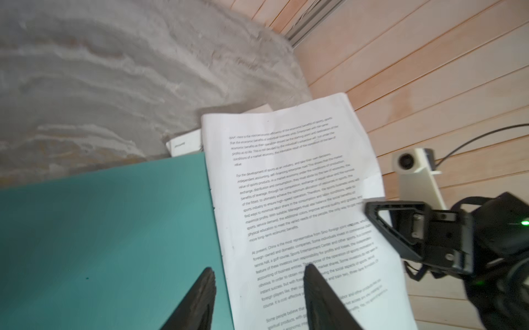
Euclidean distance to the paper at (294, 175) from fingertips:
15.3 cm
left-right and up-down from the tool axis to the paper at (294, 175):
right by 4.7 cm; down by 2.3 cm
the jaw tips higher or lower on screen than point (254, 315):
higher
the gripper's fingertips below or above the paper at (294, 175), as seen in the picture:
below
